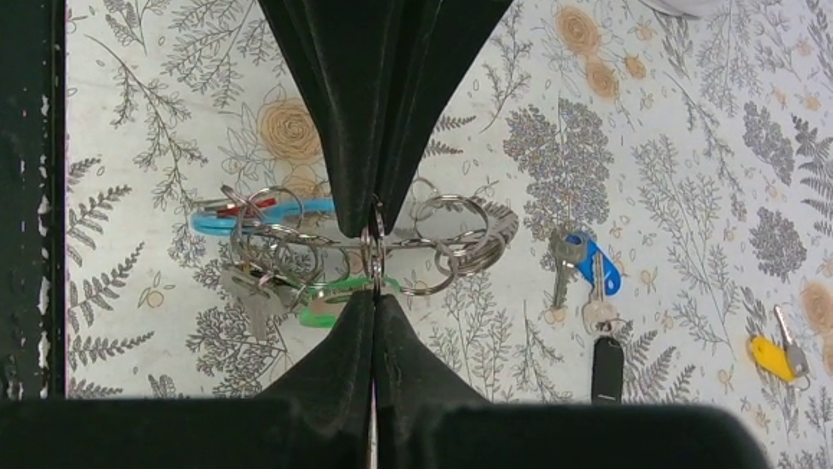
To line up with the blue key seen at x=613, y=281, the gripper must shift right.
The distance separating the yellow key seen at x=767, y=353 from the fingertips is 0.372 m.
The camera is separated from the blue key seen at x=613, y=281 by 0.362 m.
